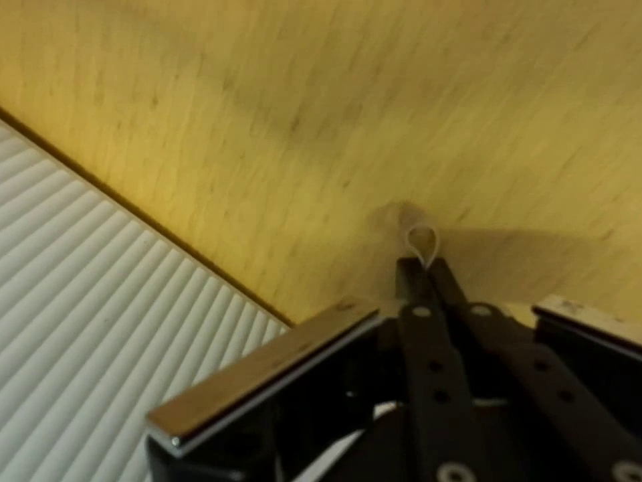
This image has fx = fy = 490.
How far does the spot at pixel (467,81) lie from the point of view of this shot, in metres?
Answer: 0.142
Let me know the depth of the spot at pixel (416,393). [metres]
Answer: 0.087
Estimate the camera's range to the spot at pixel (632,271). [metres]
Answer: 0.163
